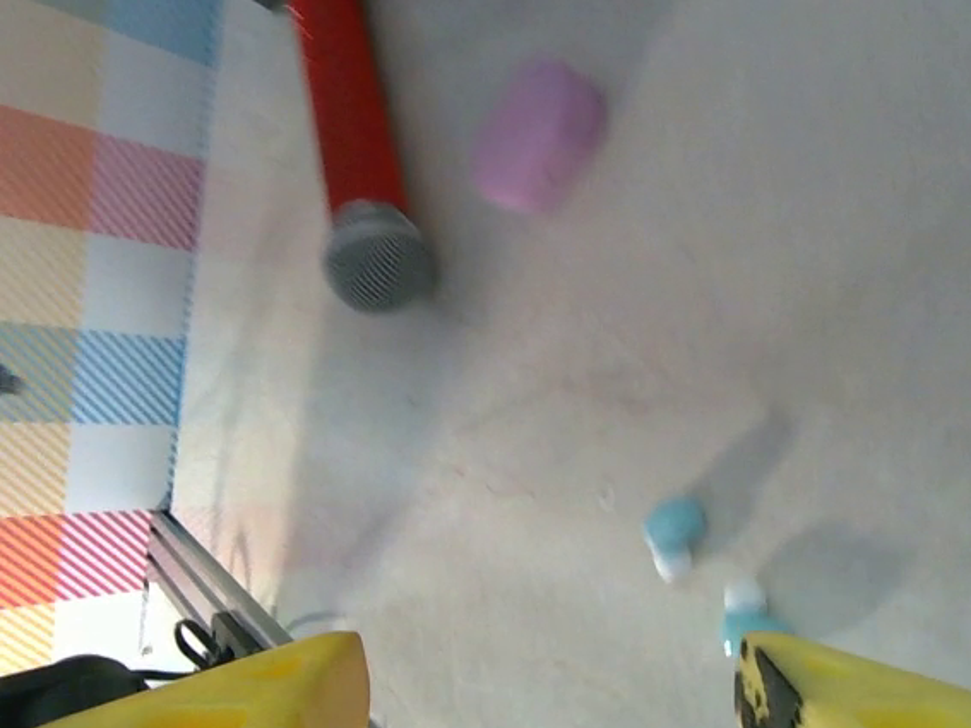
Q1. To grasp the lilac oval case, what opening width is needed (inches)? Reply in plain English.
A1. It measures about 1.7 inches.

Q2. Along the viewing direction, how far away is the lilac oval case (inches)? Reply in plain English.
A2. 9.7 inches, roughly.

